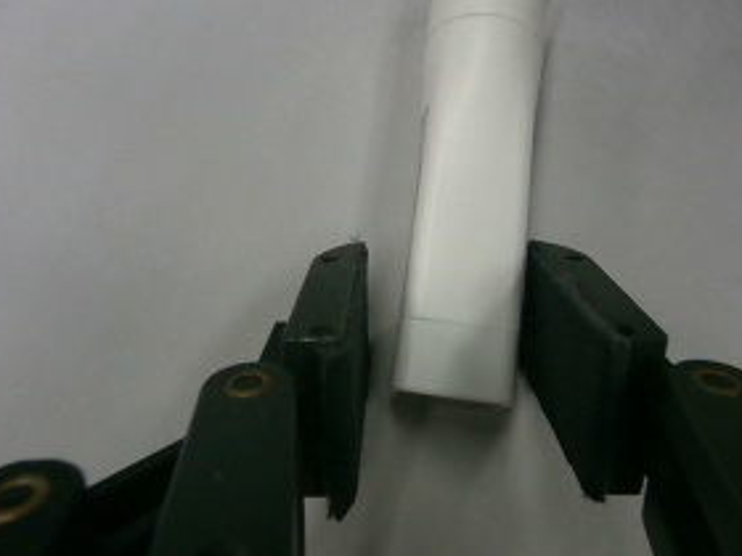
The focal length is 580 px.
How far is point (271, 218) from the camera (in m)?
0.12
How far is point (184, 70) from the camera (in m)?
0.14
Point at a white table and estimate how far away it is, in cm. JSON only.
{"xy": [35, 131], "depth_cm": 12.8}
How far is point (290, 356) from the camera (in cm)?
7.0
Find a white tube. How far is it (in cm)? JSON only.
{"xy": [473, 181], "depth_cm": 10.3}
